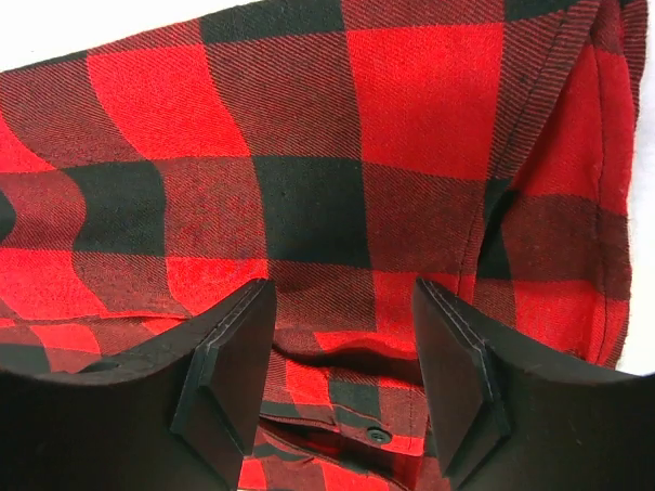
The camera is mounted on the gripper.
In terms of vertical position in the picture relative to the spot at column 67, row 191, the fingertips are further down.
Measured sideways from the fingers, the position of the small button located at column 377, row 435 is 18 mm to the right.
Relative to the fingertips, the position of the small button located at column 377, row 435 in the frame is lower.
